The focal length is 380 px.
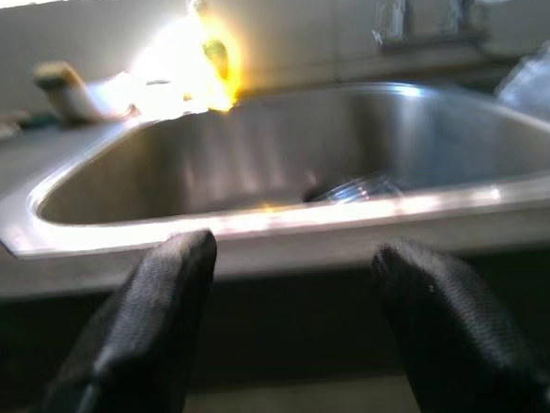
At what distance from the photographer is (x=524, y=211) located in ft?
0.628

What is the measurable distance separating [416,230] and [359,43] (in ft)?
1.863

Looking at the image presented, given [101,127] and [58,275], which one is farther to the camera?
[101,127]

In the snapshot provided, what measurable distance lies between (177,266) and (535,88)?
0.428m

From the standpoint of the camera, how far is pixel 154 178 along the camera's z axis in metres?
0.558

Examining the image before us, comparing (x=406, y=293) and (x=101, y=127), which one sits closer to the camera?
(x=406, y=293)

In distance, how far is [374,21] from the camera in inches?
25.56

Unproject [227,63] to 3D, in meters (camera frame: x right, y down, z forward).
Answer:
(-0.079, -0.232, 0.620)

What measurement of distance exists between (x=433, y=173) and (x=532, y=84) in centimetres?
18.8

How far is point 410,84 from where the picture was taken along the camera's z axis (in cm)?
59.3

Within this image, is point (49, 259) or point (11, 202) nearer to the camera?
point (49, 259)

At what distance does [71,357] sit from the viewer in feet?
0.191

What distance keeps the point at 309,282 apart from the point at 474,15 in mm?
554

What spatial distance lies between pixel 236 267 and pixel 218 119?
50.4 cm

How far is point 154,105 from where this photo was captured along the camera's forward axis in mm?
628

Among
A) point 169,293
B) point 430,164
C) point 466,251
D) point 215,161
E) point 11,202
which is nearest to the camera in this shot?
point 169,293

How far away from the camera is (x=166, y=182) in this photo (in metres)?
0.583

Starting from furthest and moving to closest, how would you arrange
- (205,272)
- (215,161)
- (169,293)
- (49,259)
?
(215,161), (49,259), (205,272), (169,293)

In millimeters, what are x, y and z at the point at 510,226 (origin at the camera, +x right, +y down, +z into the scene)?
(112, 9, 182)

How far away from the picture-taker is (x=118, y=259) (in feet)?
0.634

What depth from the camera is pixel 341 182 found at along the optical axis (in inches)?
26.31

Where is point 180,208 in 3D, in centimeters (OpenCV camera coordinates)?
(-15.0, 0.3, 60.5)

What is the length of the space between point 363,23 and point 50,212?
0.573 m
